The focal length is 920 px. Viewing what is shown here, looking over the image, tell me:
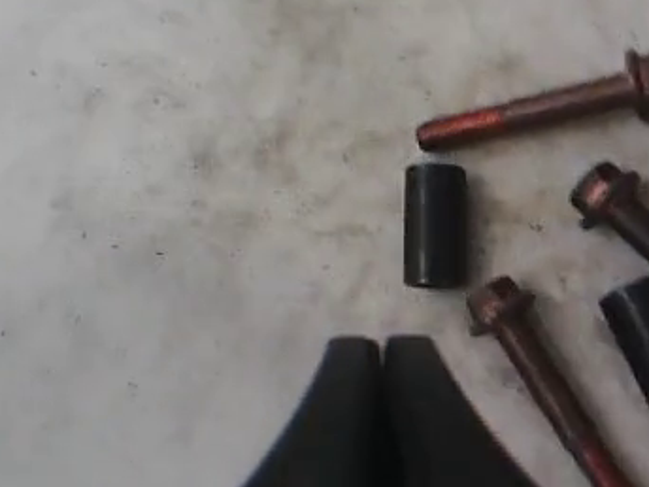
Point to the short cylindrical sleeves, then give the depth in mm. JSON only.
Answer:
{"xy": [434, 223], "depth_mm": 255}

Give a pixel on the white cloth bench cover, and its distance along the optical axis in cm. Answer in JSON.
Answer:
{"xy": [61, 19], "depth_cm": 34.8}

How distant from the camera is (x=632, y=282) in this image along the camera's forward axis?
0.230 m

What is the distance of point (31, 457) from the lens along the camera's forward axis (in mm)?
323

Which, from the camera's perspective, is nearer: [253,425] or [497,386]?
[497,386]

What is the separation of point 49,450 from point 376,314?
0.123m

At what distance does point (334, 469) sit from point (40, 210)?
10.77 inches

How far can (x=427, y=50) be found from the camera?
0.914 ft

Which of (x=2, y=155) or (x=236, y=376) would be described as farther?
(x=2, y=155)

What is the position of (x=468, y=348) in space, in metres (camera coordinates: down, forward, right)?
(0.029, 0.261, 0.040)

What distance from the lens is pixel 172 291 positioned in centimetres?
30.8

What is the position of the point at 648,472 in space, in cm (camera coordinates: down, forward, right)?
(5.7, 23.6, 8.1)

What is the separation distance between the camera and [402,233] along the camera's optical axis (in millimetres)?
274

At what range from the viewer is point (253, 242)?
297 mm

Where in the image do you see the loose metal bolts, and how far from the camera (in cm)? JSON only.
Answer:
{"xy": [549, 106], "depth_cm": 24.9}

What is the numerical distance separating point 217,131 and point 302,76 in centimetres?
3.5

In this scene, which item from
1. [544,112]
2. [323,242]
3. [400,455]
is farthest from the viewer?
[323,242]

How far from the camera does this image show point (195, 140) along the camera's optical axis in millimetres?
313

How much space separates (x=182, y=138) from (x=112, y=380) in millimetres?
82

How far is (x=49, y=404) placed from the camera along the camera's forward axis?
0.323 m
